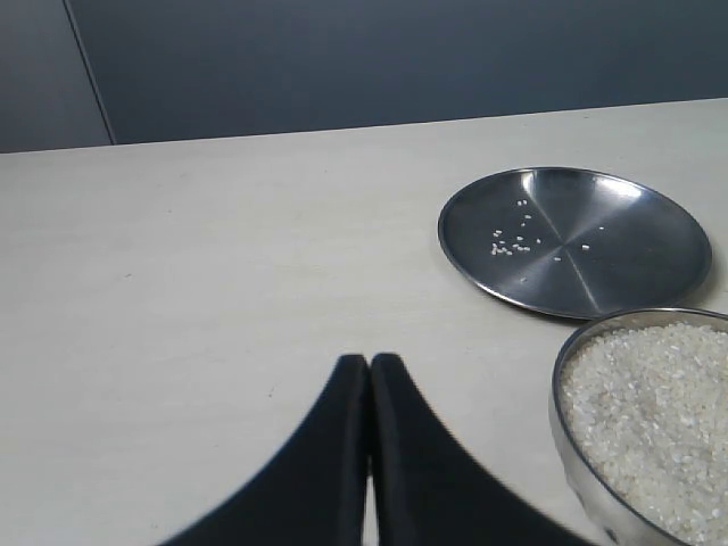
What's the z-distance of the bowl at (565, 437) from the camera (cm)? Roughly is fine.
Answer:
24
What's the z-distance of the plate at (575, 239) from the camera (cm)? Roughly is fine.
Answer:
46
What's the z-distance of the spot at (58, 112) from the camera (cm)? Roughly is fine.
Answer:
81
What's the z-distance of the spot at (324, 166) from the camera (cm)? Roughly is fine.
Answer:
59
